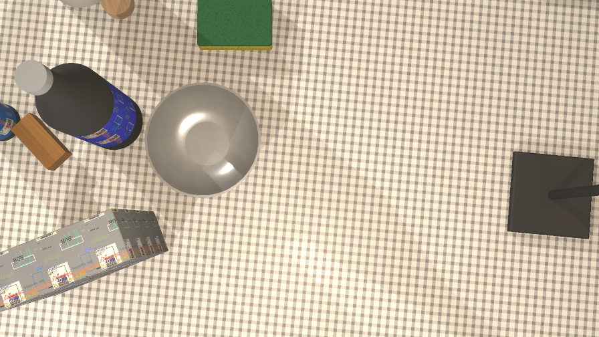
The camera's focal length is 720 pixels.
Q1. In the actual world, the block located at 41,142 is how far from the box located at 77,255 (cm)? Just the number.
A1. 25.6

Q2. Find the depth of the sponge located at 234,25. [cm] Just the number.
A2. 93.8

Q3. How far off is the box located at 77,255 from whoever took this picture (cm)? Just the number.
A3. 72.8

